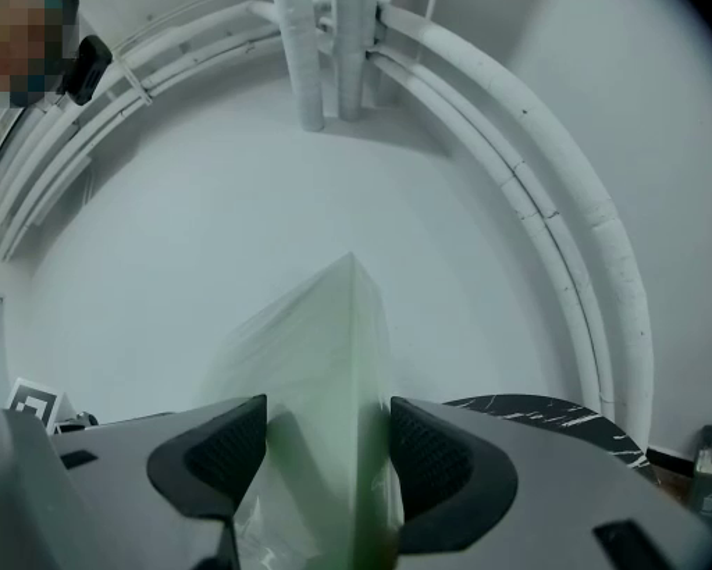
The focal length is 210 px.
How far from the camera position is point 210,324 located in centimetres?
64.1

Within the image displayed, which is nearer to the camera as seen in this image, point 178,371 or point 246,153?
point 178,371

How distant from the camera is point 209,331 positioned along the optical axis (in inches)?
25.01

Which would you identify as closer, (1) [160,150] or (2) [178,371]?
(2) [178,371]

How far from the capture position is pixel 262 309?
673 mm

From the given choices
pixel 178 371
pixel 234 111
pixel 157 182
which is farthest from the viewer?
pixel 234 111

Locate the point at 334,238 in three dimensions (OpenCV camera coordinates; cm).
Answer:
(-7.6, -16.9, 75.0)

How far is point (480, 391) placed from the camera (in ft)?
2.233

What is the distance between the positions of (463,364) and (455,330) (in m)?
0.130

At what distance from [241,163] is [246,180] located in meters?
0.114

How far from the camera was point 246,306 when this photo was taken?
2.197 feet

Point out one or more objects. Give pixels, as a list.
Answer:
- slab [319,351]

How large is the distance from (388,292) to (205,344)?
689 mm

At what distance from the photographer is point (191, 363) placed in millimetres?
602

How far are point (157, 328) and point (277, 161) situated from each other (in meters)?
0.868

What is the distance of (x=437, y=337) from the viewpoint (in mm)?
707

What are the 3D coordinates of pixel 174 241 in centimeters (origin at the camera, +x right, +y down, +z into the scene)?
(-76.0, -20.2, 69.3)

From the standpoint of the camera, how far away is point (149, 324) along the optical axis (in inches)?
24.00
